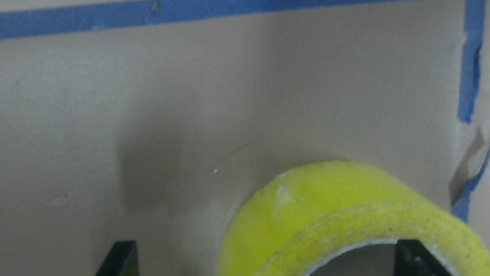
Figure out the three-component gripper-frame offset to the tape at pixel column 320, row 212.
Right: 1.9 cm, up: 1.6 cm, back: 0.1 cm.
